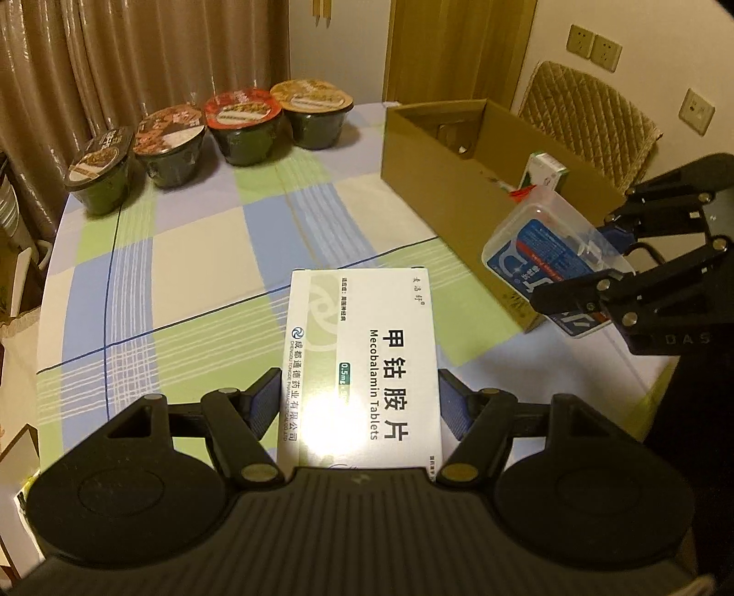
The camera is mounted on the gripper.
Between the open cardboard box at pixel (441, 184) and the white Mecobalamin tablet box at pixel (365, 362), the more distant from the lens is the open cardboard box.
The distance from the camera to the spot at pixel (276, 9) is 101 cm.
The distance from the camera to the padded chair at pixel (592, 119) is 66 cm.
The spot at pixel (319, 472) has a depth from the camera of 6 cm.
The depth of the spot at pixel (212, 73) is 111 cm.
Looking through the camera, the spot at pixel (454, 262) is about 43 cm away.
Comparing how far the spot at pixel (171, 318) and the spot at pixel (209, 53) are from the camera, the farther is the spot at pixel (209, 53).
